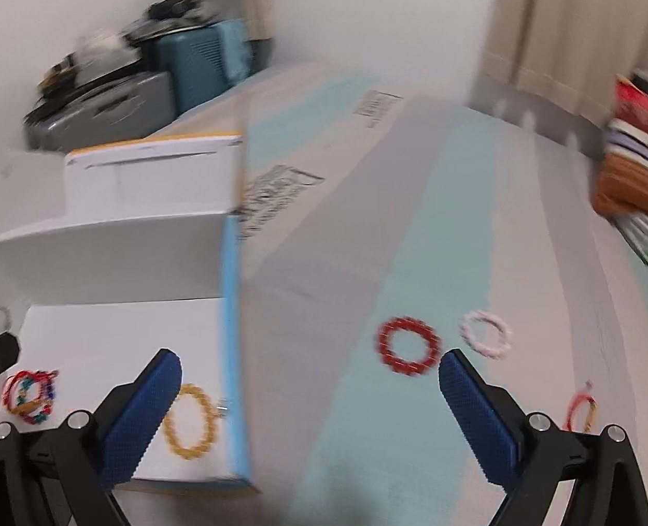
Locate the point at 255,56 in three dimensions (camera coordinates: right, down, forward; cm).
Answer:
(-28.2, -87.9, 113.2)

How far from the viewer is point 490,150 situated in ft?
2.541

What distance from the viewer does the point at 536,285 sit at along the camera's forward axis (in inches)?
17.03

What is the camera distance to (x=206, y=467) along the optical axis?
0.738 feet

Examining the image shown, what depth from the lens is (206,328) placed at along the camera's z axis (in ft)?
1.088

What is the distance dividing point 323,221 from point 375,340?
0.716 ft

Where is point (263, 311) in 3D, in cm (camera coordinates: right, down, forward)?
(-6.8, 5.5, 35.7)

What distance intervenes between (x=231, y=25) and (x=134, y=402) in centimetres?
124.8

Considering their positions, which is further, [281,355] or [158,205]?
[158,205]

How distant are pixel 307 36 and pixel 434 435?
1.324 m

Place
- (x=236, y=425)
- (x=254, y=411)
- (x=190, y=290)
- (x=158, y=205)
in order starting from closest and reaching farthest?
(x=236, y=425), (x=254, y=411), (x=190, y=290), (x=158, y=205)

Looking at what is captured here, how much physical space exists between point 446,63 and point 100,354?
124.8cm

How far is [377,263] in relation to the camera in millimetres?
432

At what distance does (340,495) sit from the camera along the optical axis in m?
0.223

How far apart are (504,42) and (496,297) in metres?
0.864

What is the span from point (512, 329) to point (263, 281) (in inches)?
13.08

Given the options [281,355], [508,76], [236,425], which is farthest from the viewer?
[508,76]

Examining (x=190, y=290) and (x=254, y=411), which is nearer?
(x=254, y=411)

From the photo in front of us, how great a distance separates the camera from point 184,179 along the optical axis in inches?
18.93

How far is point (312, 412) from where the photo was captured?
279mm

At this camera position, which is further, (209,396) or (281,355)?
(281,355)

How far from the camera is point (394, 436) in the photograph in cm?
26.5

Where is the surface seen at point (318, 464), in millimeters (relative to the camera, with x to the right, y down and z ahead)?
(-4, 179, 243)
